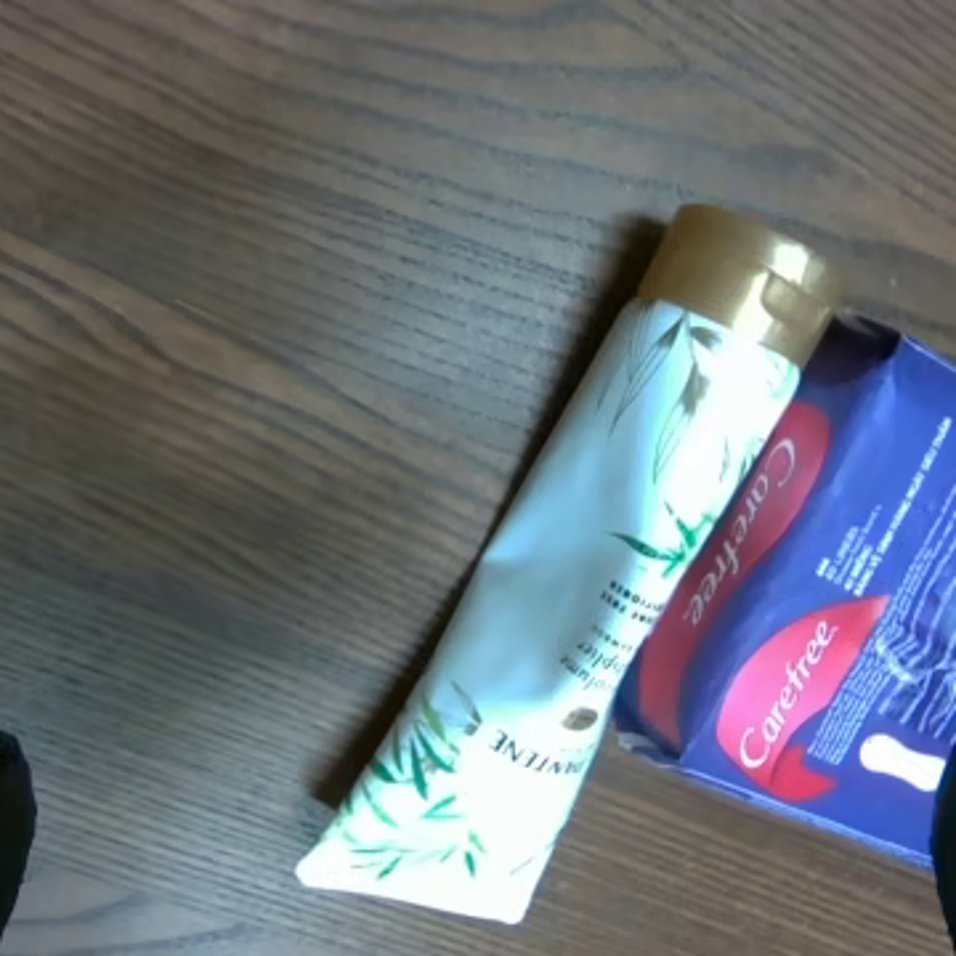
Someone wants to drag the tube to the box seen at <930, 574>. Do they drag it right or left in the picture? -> right
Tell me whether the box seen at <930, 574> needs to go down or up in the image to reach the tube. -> down
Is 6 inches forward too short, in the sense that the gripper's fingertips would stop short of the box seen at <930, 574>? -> no
